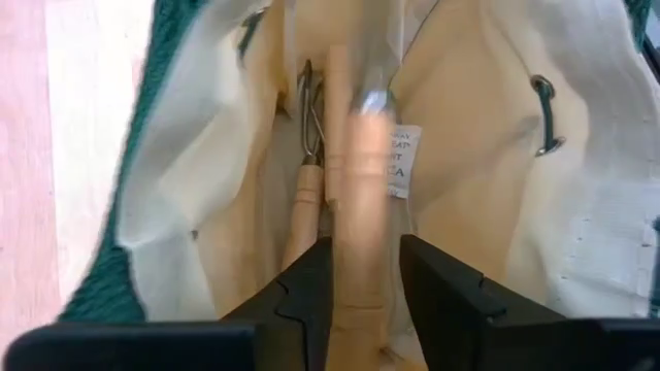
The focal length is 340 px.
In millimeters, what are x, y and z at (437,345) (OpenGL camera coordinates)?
(24, -36, -77)

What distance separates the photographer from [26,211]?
0.18 meters

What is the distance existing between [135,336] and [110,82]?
0.732 feet

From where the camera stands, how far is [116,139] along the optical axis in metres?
0.20

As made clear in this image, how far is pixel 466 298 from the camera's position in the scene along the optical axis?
2.55 inches

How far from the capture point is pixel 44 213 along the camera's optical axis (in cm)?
17.9

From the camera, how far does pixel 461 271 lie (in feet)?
0.25

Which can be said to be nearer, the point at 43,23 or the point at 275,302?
the point at 275,302

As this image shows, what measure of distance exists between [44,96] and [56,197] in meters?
0.07

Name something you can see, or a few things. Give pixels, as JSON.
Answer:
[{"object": "wooden trowel handle", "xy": [355, 176]}]

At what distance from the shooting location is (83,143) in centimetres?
19.3

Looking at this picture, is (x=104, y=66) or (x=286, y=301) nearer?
(x=286, y=301)

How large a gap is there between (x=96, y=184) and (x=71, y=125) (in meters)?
0.04

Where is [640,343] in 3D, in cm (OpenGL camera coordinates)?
(3.3, -1.6, -3.5)

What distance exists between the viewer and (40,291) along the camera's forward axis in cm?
16.9

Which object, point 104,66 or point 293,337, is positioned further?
point 104,66

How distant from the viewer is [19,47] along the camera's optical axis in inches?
7.99
